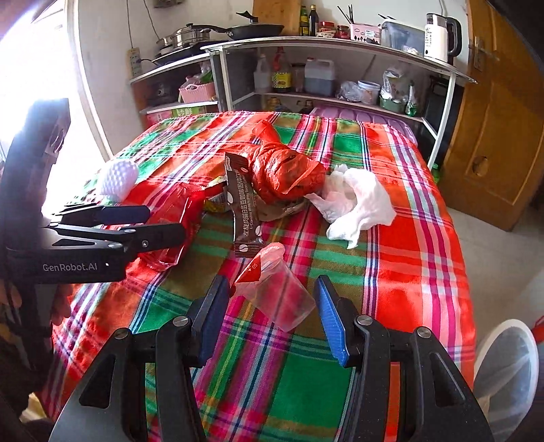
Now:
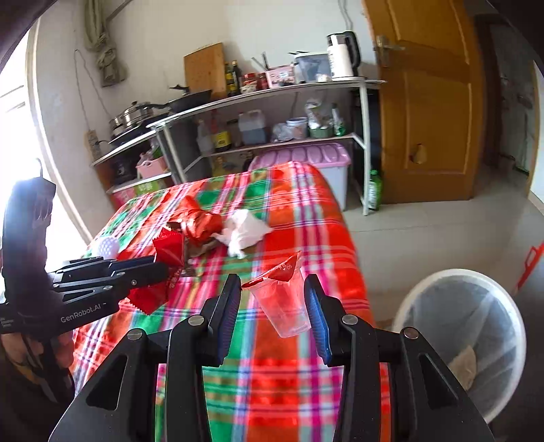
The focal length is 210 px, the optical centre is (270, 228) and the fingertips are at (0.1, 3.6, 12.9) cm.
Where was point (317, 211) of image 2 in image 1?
[433, 203]
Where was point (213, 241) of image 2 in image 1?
[300, 205]
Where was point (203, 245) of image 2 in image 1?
[285, 207]
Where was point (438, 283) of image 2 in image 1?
[505, 331]
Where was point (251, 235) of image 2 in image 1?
[382, 218]
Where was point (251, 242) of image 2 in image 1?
[368, 226]
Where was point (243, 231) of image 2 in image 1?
[372, 208]
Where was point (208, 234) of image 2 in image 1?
[302, 192]
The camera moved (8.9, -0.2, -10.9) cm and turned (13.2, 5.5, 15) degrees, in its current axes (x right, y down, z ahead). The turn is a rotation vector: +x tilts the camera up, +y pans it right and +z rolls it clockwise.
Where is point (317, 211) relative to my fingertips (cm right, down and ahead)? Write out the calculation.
Same point in image 1: (433, 203)
Lens distortion: too large to triangulate
Depth by eye ≈ 32.3 cm
Right of the camera ≈ 7.4 cm
Down from the camera ≈ -2.7 cm
From the fingertips = (right, down, depth) - fingertips = (7.4, -2.7, 32.3) - (0.1, 3.6, 12.9) = (7.3, -6.3, 19.4) cm
Is that point where the fingertips would close? no
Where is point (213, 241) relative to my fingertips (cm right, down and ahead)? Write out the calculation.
Same point in image 1: (300, 205)
Lens distortion: small
Corrected for the turn = (300, 205) rotated by (-13.2, -5.5, -15) degrees = (279, 249)
Disparity in x = 279 - 213 = 66 px
Pixels from centre = 279 - 270 = 9 px
Depth = (focal length * move right - pixels from centre * move ahead) / disparity = (210 * 8.9 - 9 * (-10.9)) / 66 = (1869 - (-98.1)) / 66 = 1967.1 / 66 = 29.8 cm
Right of the camera ≈ -8.4 cm
Down from the camera ≈ 2.0 cm
From the fingertips = (right, down, depth) - fingertips = (-8.4, 2.0, 29.8) - (0.1, 3.6, 12.9) = (-8.5, -1.6, 16.9) cm
Is that point where the fingertips would close? no
